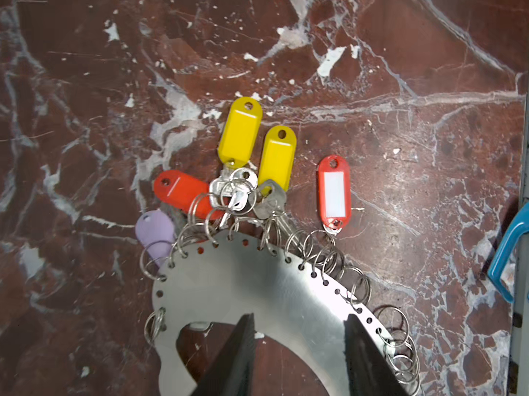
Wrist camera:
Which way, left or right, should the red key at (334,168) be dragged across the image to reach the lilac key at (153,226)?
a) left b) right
a)

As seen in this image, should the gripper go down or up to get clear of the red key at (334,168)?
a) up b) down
b)

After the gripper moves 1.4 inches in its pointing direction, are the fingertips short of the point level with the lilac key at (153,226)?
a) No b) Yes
b)

